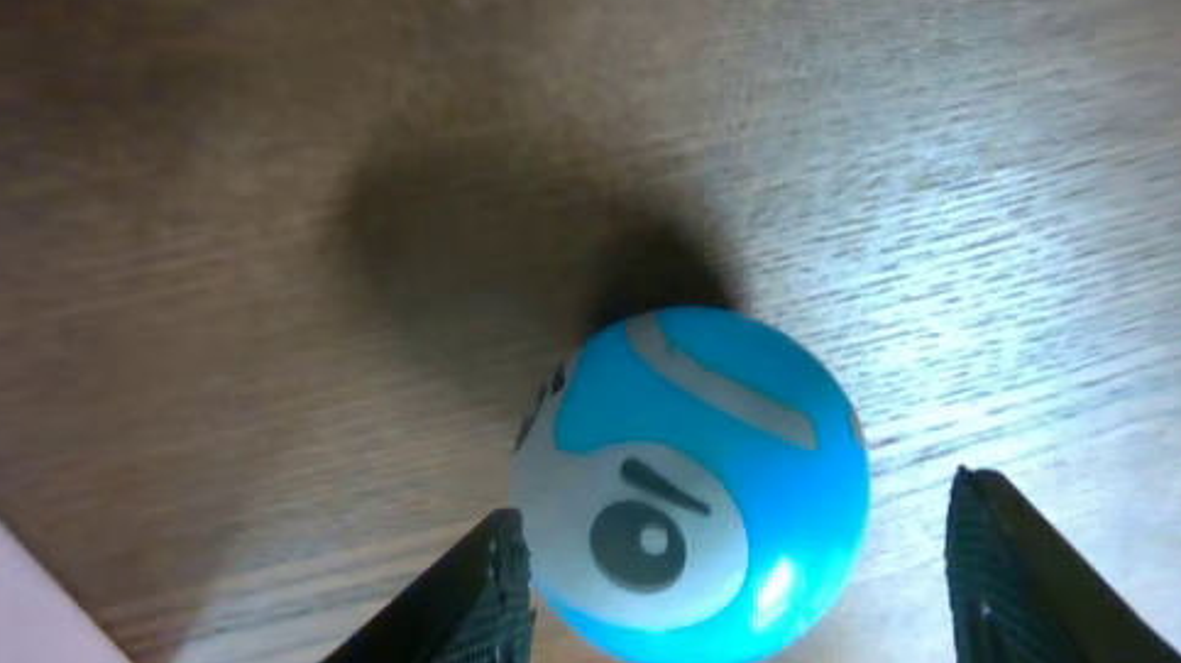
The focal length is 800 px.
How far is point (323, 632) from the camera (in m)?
0.178
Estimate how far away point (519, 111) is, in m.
0.128
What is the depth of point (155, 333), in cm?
13.4
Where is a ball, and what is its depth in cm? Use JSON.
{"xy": [690, 456], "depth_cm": 11.1}
